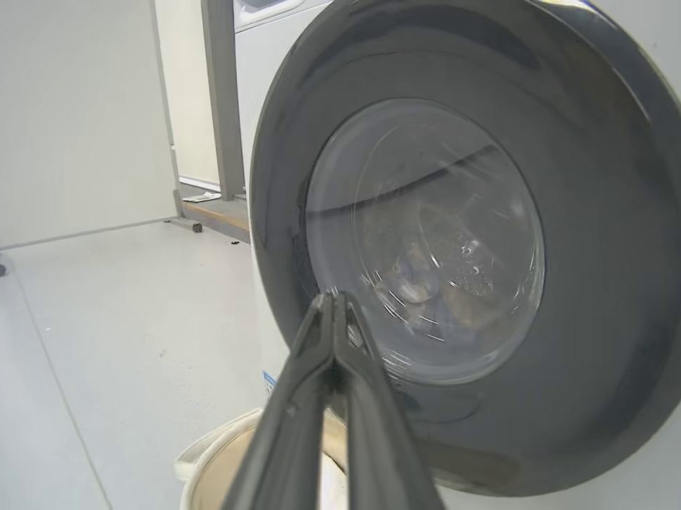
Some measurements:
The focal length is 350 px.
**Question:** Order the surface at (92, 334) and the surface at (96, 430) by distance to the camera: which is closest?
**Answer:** the surface at (96, 430)

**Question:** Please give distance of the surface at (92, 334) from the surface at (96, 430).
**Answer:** about 0.43m

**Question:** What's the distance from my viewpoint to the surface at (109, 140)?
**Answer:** about 1.70m

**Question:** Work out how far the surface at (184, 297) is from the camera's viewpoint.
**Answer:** about 1.29m

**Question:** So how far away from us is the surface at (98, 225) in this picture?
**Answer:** about 1.86m

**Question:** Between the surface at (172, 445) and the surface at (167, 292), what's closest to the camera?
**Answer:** the surface at (172, 445)

